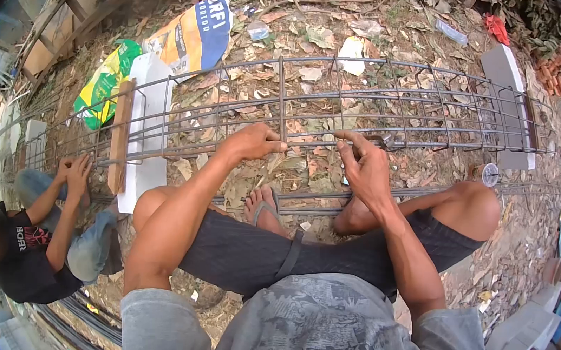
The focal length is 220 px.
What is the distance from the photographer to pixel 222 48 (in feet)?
2.31

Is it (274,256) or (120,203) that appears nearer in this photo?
(274,256)

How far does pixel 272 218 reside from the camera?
67.5cm

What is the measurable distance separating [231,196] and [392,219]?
53.8 centimetres

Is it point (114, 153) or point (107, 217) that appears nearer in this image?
point (114, 153)

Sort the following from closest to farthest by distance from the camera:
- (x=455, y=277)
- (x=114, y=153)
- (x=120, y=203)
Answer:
(x=114, y=153)
(x=120, y=203)
(x=455, y=277)

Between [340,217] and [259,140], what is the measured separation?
0.39 m

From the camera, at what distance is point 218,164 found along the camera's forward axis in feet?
1.11

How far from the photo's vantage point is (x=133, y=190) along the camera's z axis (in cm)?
57.1

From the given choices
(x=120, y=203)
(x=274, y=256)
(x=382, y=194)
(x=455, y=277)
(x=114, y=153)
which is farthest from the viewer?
(x=455, y=277)

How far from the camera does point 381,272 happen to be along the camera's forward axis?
1.333 feet

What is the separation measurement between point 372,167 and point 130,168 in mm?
673

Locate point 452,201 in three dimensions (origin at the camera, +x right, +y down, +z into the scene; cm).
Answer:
(33.7, 4.9, 32.1)

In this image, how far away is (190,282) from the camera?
73.1 cm

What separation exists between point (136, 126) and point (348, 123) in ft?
2.36

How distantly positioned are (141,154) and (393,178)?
0.85m

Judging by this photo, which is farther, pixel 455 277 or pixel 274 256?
pixel 455 277

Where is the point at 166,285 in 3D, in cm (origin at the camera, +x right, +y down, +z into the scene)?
(-16.9, 16.2, 25.6)

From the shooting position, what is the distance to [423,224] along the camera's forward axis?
35.0 cm

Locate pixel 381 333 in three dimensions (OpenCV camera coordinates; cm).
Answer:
(13.6, 21.4, 20.9)

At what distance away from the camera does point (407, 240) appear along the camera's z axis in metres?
0.31

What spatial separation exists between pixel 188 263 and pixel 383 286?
43.5 cm

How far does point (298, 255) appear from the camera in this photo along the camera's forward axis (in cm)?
46.3
